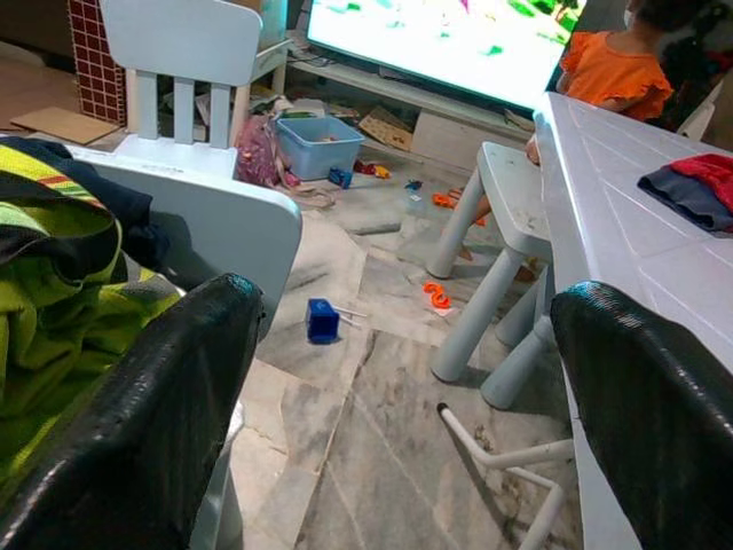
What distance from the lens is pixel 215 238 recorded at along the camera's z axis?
0.420 metres

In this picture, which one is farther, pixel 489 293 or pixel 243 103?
pixel 243 103

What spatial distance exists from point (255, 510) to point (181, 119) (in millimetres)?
911

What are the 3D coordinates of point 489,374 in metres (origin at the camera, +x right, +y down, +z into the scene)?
(0.310, 0.258, 1.182)

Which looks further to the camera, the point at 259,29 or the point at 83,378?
the point at 259,29

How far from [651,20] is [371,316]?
991 mm

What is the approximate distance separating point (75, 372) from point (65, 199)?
0.313 feet

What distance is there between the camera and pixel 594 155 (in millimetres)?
496

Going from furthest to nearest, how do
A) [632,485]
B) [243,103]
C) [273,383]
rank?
1. [243,103]
2. [273,383]
3. [632,485]

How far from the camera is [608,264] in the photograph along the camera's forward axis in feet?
0.929

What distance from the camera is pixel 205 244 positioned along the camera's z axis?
422 millimetres

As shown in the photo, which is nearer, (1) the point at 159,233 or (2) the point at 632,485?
(2) the point at 632,485

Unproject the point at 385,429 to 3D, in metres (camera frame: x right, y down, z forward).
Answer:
(0.036, 0.333, 0.988)

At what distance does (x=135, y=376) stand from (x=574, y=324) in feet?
0.262

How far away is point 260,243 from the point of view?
16.69 inches

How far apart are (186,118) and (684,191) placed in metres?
1.091

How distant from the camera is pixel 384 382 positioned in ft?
3.547

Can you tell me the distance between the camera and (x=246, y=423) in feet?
3.026

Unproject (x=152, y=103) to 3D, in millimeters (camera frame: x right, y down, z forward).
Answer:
(-529, -417, 1119)

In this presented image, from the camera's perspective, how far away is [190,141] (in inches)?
46.19

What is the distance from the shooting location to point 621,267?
0.929 ft

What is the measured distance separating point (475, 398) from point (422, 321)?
0.258 meters

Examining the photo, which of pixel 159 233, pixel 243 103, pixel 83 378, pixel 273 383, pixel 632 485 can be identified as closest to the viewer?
pixel 632 485
